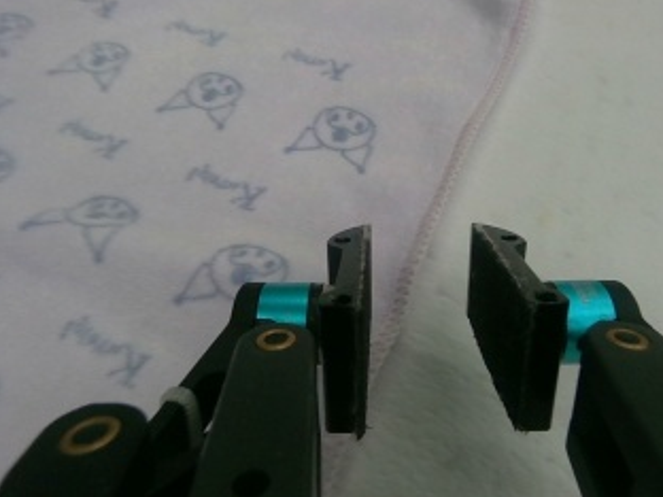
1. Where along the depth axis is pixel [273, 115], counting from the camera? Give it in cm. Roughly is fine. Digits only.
16
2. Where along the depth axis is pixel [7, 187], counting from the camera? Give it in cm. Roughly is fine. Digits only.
16
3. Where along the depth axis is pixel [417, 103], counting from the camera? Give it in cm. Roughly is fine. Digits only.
16
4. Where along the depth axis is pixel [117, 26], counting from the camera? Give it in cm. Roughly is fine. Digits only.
20
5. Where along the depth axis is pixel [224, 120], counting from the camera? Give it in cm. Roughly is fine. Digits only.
17
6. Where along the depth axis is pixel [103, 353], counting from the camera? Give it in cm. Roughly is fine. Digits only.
13
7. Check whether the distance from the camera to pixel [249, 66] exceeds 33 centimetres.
No.
